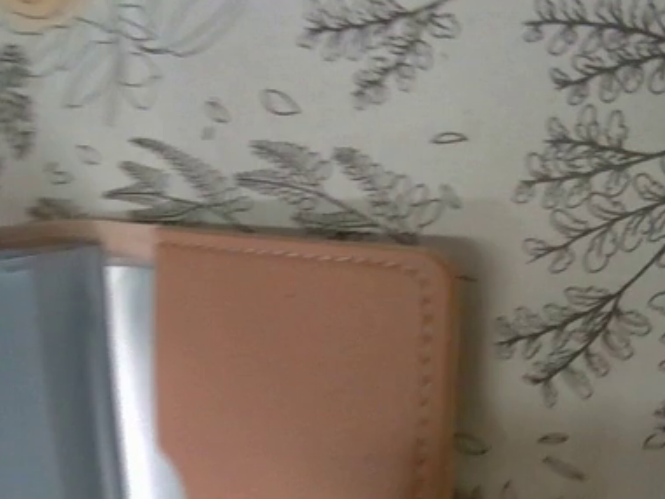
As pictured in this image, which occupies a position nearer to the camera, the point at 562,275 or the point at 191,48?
the point at 562,275

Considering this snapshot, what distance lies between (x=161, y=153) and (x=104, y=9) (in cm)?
2.9

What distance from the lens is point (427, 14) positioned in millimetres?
97

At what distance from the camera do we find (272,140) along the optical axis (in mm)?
113

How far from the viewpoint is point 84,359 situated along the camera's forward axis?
13.1cm

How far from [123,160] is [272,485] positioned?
67 millimetres

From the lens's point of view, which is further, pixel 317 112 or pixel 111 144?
pixel 111 144

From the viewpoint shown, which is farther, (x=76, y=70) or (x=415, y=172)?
(x=76, y=70)

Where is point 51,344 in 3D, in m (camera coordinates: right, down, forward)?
(-0.052, 0.018, 0.125)

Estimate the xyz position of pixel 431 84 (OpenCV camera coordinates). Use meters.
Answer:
(0.014, -0.023, 0.097)

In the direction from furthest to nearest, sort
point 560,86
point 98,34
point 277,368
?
1. point 98,34
2. point 277,368
3. point 560,86

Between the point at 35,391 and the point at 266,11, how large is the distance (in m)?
0.078

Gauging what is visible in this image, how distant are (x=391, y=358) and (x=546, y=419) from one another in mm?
23

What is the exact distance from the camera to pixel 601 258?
88 millimetres

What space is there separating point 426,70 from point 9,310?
0.267ft

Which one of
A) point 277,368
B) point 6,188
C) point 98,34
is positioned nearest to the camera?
point 277,368

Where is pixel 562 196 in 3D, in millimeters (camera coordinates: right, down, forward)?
(30, -7, 90)

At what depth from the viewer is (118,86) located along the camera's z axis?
0.426 feet

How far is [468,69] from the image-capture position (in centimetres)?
9.4

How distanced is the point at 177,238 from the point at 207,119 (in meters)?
0.021

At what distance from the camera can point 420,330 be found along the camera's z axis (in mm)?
95

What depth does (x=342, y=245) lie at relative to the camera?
102 millimetres

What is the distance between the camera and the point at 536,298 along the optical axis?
9.3 centimetres
